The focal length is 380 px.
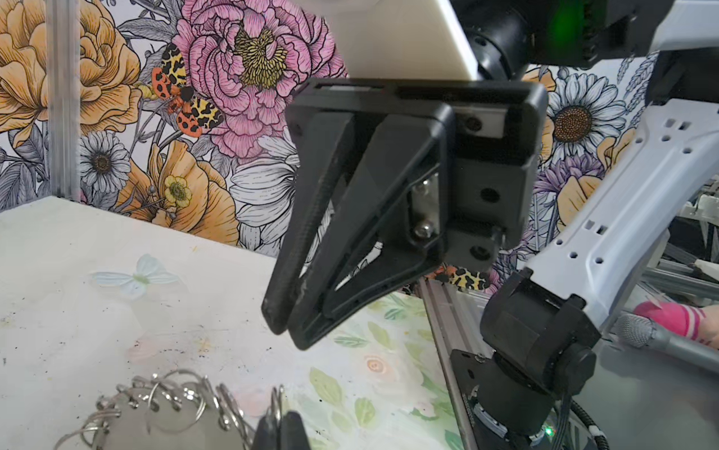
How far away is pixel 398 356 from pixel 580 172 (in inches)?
16.92

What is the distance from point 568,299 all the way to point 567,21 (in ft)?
0.77

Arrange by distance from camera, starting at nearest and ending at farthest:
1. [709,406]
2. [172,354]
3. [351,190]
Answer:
[351,190] → [172,354] → [709,406]

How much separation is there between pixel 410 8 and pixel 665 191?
35.7 centimetres

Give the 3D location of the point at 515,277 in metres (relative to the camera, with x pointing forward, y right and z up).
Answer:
(0.406, 0.144, -0.047)

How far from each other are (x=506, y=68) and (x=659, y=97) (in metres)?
0.28

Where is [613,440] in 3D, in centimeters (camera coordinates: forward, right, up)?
(48.3, 26.7, -22.0)

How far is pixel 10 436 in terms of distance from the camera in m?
0.25

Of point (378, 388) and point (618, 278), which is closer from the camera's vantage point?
point (618, 278)

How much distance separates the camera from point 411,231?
6.35 inches

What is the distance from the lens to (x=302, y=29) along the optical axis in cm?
61.5

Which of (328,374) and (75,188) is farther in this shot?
(75,188)

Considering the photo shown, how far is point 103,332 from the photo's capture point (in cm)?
37.2

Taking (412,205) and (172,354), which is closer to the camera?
(412,205)

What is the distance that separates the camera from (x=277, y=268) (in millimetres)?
127

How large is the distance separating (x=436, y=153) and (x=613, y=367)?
631mm

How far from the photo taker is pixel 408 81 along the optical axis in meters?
0.16

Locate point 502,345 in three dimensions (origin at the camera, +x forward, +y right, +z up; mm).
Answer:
(391, 127, -105)

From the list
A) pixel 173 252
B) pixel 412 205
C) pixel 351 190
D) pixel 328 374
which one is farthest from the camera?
pixel 173 252

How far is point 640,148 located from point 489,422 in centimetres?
28.2

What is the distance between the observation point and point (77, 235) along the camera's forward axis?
52.4 cm

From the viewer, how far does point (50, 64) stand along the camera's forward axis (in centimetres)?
58.9

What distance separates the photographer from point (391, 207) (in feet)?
0.44
